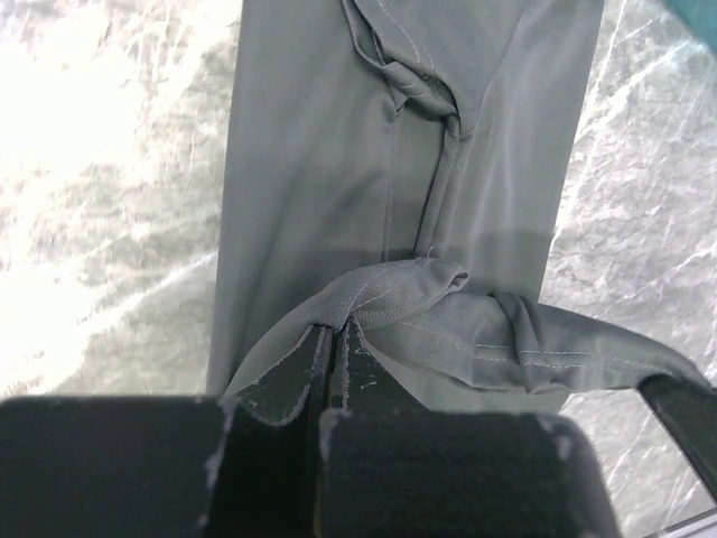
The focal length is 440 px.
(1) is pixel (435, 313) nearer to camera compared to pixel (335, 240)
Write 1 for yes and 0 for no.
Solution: 1
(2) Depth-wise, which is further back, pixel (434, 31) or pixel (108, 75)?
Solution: pixel (434, 31)
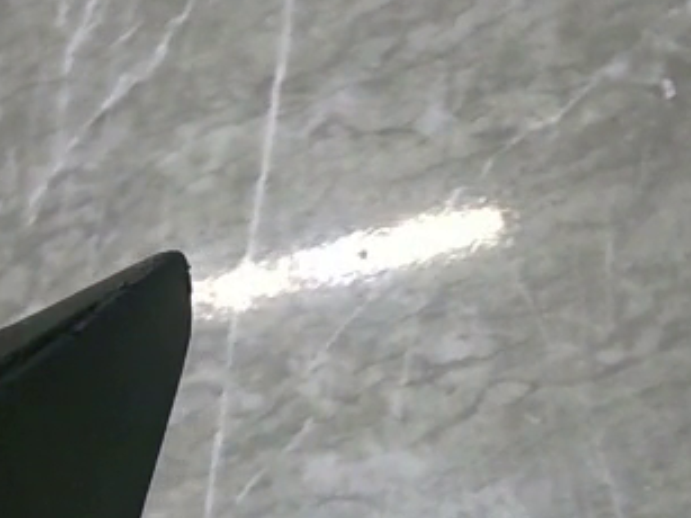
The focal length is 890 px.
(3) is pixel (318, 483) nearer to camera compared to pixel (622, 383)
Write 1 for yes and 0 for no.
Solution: 0
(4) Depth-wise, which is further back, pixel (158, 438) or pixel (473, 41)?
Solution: pixel (473, 41)
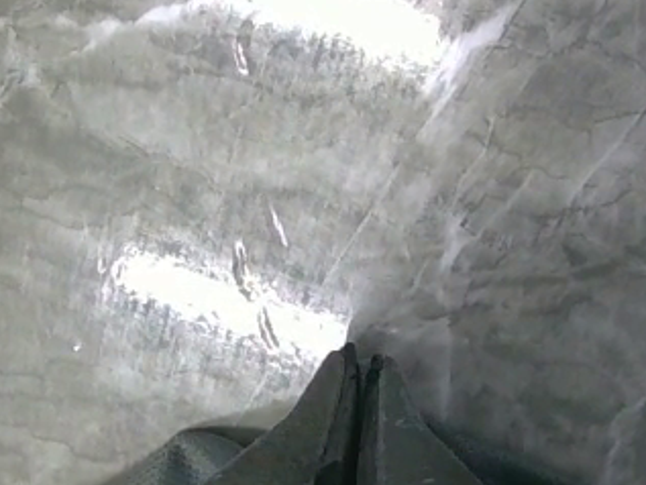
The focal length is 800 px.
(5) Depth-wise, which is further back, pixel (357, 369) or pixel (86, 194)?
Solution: pixel (86, 194)
